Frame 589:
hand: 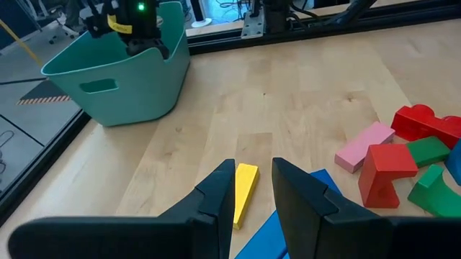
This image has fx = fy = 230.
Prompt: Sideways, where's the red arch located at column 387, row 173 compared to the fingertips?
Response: Around 11.5 cm right.

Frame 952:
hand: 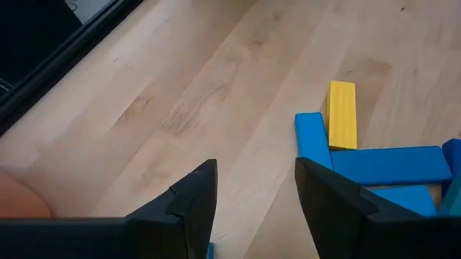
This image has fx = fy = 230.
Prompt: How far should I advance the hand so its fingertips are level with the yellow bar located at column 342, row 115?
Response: That'd be 11.3 cm.

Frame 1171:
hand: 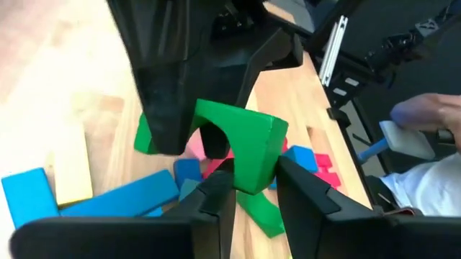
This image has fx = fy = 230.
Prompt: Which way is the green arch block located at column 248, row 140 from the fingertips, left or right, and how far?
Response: 0.4 cm left, roughly.

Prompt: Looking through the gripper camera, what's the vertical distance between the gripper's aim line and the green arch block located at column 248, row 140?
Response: That's 2.4 cm up, gripper frame.

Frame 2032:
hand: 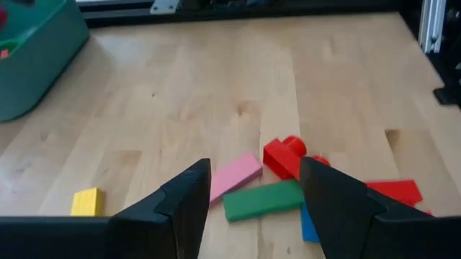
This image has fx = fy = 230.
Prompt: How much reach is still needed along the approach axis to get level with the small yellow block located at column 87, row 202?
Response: 9.8 cm or so.

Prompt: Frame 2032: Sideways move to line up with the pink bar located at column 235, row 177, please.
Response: My estimate is 0.7 cm left.

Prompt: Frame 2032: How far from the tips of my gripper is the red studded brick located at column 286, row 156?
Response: Distance is 12.0 cm.

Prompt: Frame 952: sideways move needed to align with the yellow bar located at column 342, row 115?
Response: It comes to 9.2 cm right.

